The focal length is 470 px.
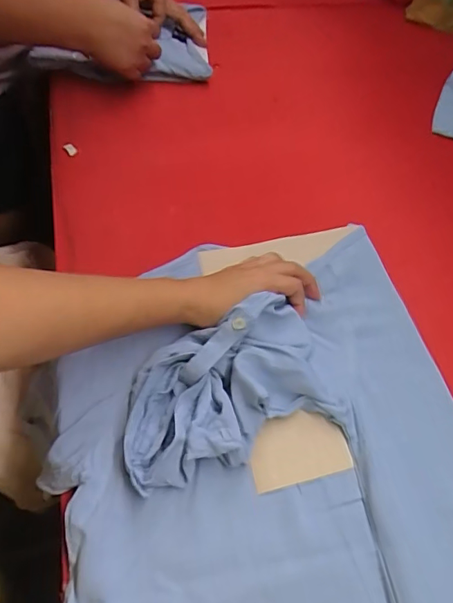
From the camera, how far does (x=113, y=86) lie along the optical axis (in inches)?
26.49

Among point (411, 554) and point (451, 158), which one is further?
point (451, 158)

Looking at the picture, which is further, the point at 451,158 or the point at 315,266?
the point at 451,158

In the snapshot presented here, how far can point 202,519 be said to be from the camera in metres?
0.393

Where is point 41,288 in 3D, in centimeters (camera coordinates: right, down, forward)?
(-13.7, -1.1, 35.5)

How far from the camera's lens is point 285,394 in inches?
16.88

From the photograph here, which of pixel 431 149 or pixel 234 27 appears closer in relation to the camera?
pixel 431 149

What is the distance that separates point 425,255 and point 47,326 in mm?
450

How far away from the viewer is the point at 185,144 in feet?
1.911

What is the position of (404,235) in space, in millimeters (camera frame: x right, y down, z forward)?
(229, -86, 588)

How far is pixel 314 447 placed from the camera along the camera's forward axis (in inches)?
16.48

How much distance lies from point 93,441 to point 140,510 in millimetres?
69

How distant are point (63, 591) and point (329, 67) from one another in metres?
0.808

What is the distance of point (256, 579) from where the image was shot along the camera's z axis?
36.9 cm

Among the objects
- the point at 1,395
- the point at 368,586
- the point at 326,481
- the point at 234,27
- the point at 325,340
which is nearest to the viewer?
the point at 368,586

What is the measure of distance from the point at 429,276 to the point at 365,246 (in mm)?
102

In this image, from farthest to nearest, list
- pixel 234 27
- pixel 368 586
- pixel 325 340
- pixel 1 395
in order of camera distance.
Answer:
pixel 234 27 → pixel 1 395 → pixel 325 340 → pixel 368 586

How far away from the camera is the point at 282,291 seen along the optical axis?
1.485 feet

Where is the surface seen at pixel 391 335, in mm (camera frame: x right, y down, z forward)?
(169, 34, 476)

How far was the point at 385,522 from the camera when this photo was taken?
15.34 inches

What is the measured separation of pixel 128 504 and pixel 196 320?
0.158m

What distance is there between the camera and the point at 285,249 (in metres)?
0.531

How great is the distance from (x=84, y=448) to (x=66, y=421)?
0.032 metres
